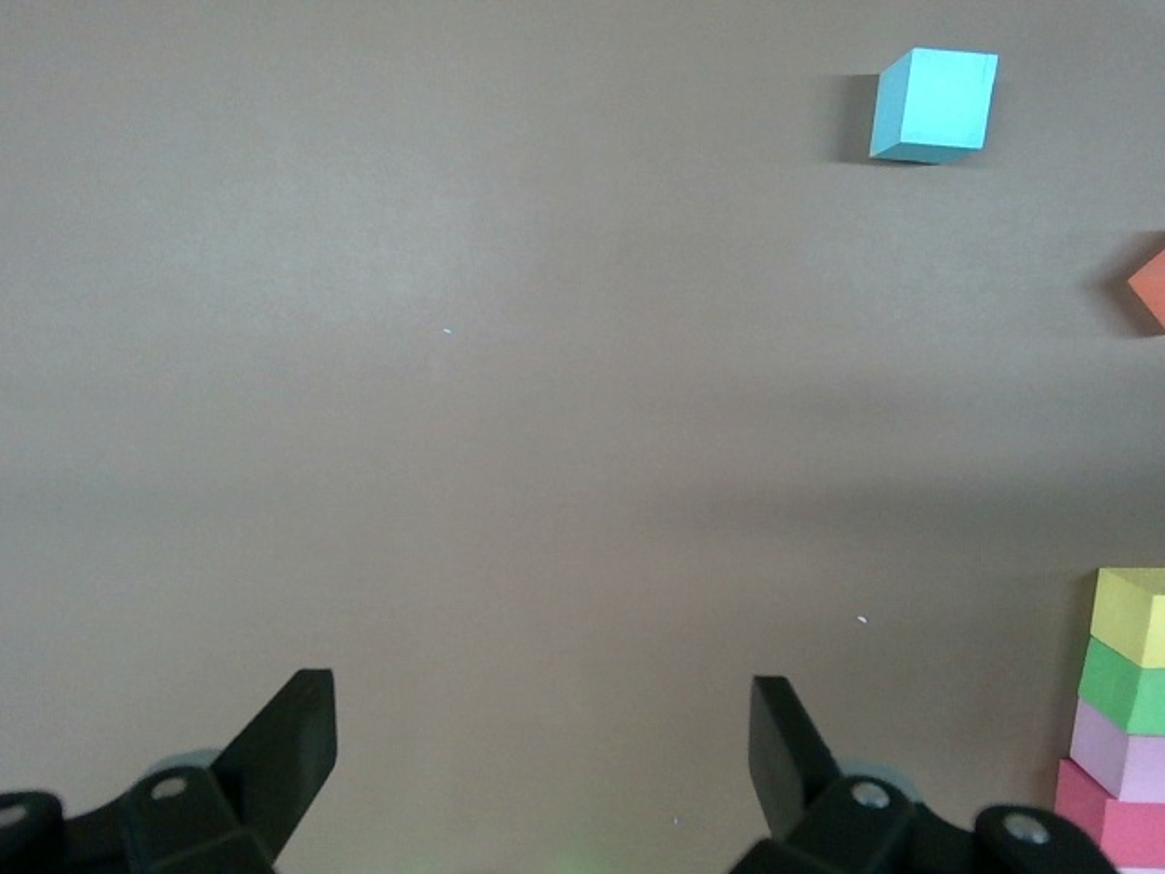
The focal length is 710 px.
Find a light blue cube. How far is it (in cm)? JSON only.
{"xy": [932, 108], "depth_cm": 48.7}
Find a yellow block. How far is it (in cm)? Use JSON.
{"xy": [1131, 592], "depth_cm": 57.9}
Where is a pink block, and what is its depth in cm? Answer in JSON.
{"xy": [1125, 829], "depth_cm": 59.5}
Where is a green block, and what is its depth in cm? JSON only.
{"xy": [1122, 691], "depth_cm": 58.8}
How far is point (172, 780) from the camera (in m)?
0.104
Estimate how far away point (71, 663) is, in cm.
63.5
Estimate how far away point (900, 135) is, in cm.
49.4
